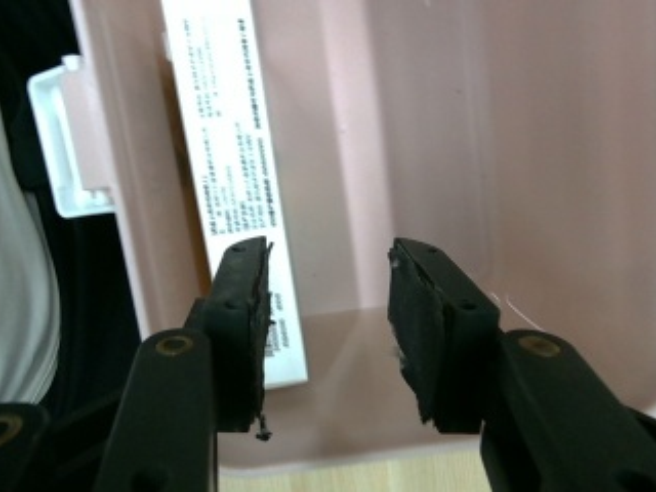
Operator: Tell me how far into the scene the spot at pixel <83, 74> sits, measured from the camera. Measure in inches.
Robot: The distance from the camera to the spot at pixel <83, 74> is 4.5 in.
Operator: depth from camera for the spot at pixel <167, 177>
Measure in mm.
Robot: The spot at pixel <167, 177> has a depth from the camera of 150 mm.
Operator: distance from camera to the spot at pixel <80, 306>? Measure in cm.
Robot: The range from the camera to the spot at pixel <80, 306> is 29.4 cm.
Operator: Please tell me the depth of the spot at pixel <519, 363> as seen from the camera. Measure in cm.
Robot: The distance from the camera to the spot at pixel <519, 363> is 6.7 cm.
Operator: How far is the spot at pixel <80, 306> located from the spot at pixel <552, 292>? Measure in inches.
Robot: The 3D distance between the spot at pixel <80, 306> and the spot at pixel <552, 292> comes to 11.2 in.
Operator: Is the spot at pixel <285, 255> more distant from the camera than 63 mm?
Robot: yes
